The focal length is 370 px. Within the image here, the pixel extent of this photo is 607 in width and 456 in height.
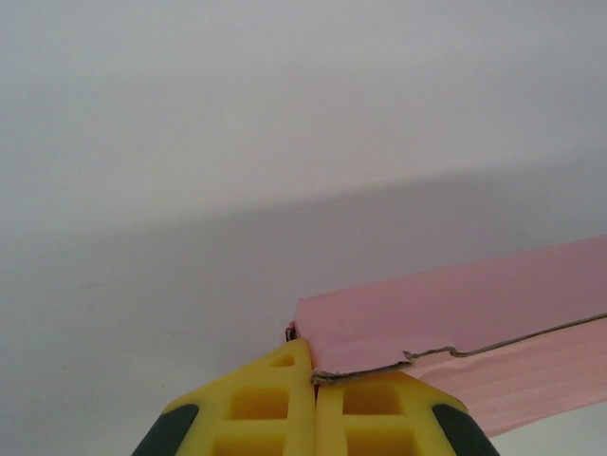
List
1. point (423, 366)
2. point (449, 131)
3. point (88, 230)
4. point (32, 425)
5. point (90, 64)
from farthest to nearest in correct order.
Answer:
point (449, 131), point (90, 64), point (88, 230), point (32, 425), point (423, 366)

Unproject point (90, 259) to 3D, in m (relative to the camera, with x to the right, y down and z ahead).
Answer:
(-0.105, 0.016, 0.184)

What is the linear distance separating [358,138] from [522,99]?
14.2cm

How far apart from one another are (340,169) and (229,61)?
4.05 inches

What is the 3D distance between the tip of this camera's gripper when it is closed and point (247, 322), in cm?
9.9

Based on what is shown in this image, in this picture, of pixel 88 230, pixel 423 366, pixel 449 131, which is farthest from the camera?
pixel 449 131

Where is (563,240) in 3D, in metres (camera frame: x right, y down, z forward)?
(0.172, 0.008, 0.241)

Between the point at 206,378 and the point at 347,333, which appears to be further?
the point at 206,378

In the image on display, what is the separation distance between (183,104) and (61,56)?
78 mm

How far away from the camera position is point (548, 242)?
238 millimetres

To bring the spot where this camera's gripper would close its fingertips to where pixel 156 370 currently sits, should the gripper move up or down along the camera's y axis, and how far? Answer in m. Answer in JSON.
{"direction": "down", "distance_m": 0.032}

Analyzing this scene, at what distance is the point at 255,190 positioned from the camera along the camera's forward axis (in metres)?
0.21

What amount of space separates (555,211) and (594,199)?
0.04m

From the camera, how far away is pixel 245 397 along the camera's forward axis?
7.1 cm

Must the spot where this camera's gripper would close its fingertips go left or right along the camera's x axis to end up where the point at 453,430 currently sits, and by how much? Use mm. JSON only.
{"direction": "right", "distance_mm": 21}

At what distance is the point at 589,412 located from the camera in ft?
0.66

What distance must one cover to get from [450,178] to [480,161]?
2.9 cm

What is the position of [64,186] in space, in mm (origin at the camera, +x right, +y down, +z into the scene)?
(-124, -22, 194)

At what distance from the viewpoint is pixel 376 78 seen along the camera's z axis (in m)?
0.26

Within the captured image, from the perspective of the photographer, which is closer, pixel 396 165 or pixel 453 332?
pixel 453 332

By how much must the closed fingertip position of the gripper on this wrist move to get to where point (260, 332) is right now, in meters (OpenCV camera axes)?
(-0.022, 0.018, 0.094)

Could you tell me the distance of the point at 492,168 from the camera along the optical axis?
0.25 metres

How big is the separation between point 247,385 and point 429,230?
7.08 inches

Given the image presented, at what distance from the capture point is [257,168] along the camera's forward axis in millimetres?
218

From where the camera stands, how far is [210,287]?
7.48 inches

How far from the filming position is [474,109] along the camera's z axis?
0.876 feet

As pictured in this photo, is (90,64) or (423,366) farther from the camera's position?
(90,64)
